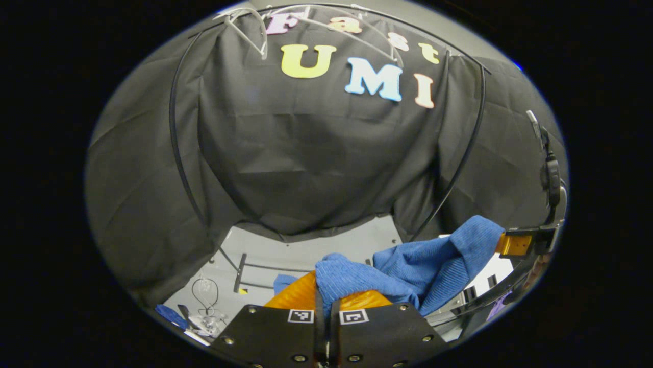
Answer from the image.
Identify whichever of point (197, 162) and point (257, 209) lies farther from the camera. Answer: Point (257, 209)
Identify whichever of point (295, 73) and point (450, 118) lies farther from the camera. Answer: Point (450, 118)
Identify whichever of point (456, 177) and point (299, 186) lies farther from the camera. Answer: Point (299, 186)
Let me know the depth of point (247, 219). A rough figure will do. Spell it out. Answer: One hundred ten centimetres
Q: distance between point (299, 186) and point (247, 219)? A rough figure will do. Spell it out. Answer: Fifty-two centimetres
